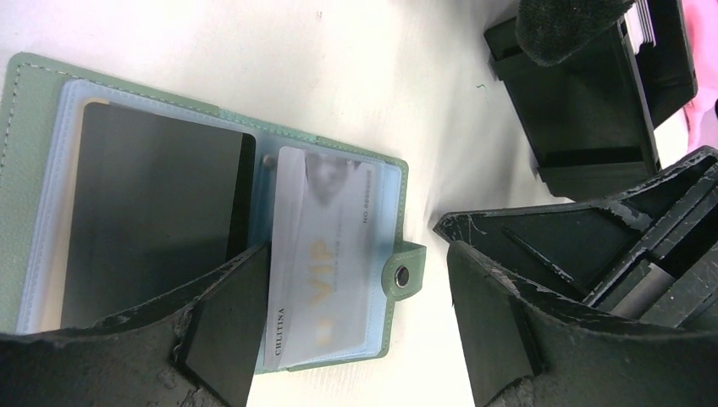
With respect to the fingers, the card holder at (x=38, y=75) is located on the left.
Horizontally, the white credit card at (x=323, y=275) is offset from the gripper to the left.
The forward offset of the card holder at (x=38, y=75) from the gripper's fingertips along the approach axis is 0.8 inches.
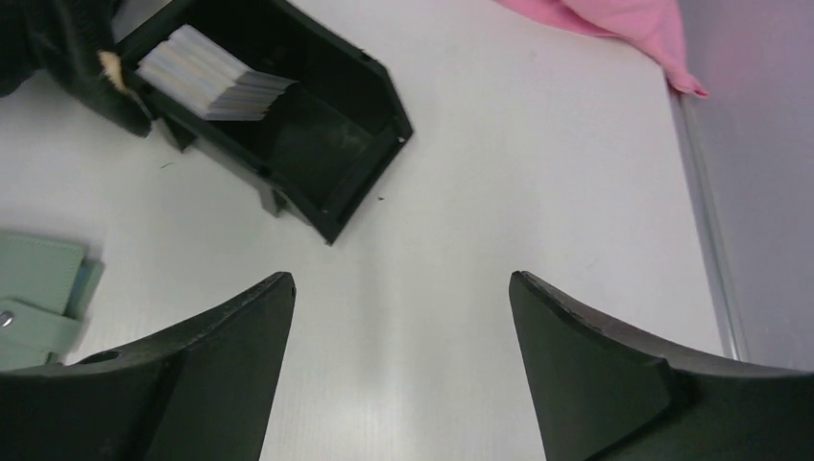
With respect to the fingers, the black open-topped box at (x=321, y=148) is located on the left.
Horizontally, the sage-green card holder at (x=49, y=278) is offset from the gripper to the left.
The forward offset of the sage-green card holder from the gripper's fingertips along the approach axis is 2.8 inches.
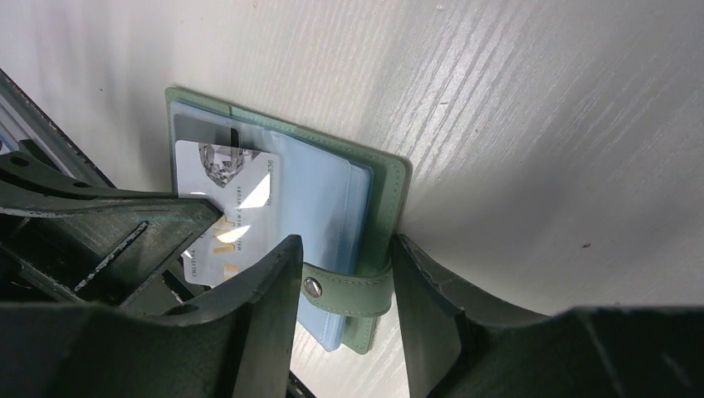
With respect to the fingers, the white credit card at (x=228, y=174) is located on the left.
The forward offset of the white credit card at (x=228, y=174) from the gripper's fingertips along the approach axis is 1.7 inches.
